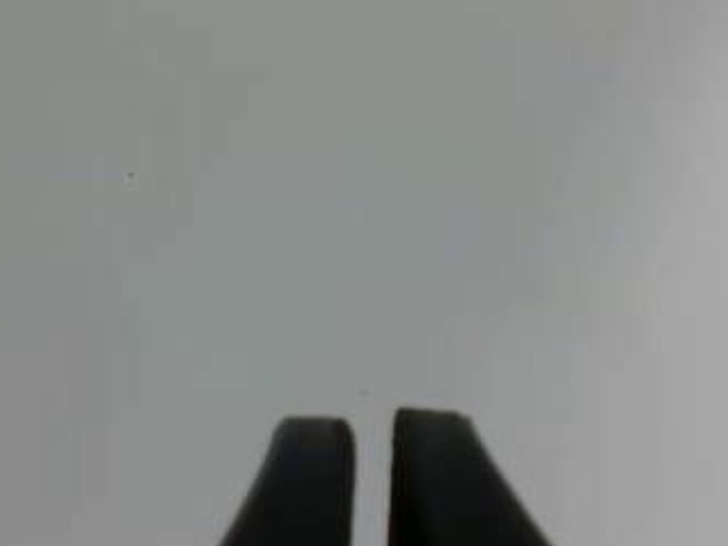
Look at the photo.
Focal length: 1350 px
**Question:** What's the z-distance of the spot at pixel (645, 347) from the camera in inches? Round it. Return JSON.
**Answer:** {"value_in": 17}

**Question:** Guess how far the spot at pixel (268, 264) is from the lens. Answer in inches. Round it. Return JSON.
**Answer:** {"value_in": 17}

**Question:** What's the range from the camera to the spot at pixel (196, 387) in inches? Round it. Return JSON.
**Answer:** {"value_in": 16}

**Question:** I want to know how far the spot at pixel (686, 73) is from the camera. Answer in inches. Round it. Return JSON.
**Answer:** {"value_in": 19}

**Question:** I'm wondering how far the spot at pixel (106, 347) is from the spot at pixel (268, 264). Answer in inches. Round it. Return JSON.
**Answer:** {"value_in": 2}

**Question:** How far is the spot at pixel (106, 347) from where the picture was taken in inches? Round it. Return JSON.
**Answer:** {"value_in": 16}

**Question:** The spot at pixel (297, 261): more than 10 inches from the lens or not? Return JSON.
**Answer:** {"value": true}

